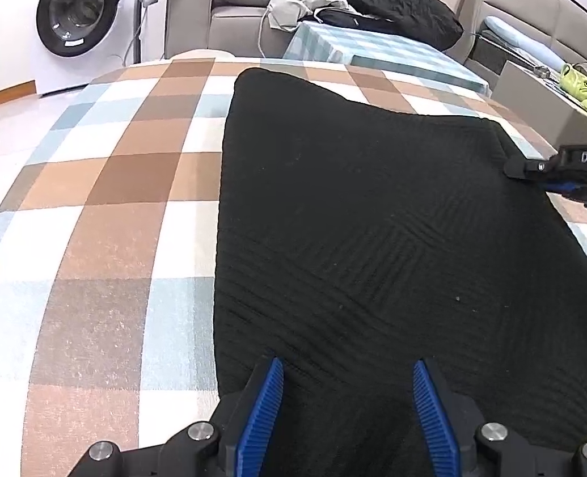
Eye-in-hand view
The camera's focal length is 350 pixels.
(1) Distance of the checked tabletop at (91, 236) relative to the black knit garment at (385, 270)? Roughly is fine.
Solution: ~20 centimeters
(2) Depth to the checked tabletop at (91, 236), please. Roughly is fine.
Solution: The checked tabletop at (91, 236) sits about 22 centimeters away.
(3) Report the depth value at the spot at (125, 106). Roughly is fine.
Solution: Around 37 centimeters.
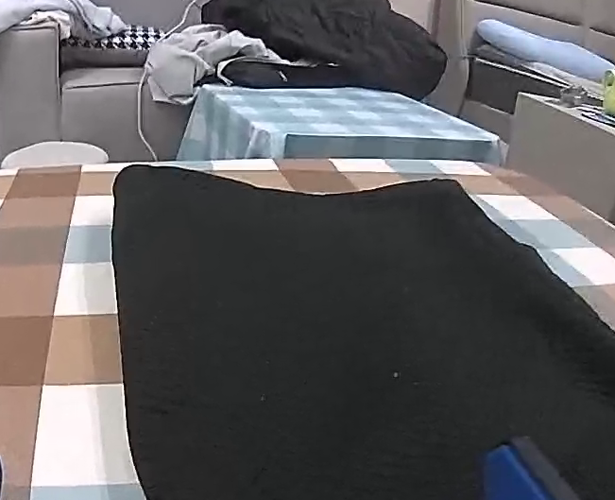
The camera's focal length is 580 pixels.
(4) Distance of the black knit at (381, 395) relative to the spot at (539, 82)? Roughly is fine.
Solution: ~262 centimeters
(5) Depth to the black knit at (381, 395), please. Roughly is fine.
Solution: The black knit at (381, 395) sits about 28 centimeters away.
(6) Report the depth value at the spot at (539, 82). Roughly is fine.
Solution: Around 252 centimeters.
